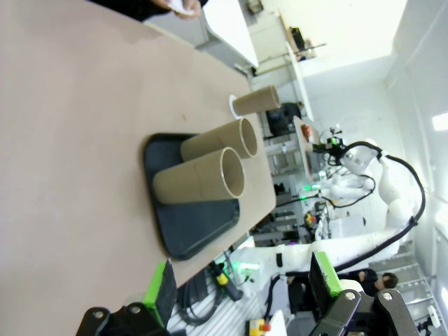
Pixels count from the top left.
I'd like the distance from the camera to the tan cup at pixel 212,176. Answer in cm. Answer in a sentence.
The estimated depth of the tan cup at pixel 212,176 from the camera is 39.2 cm.
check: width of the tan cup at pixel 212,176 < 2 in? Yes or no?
no
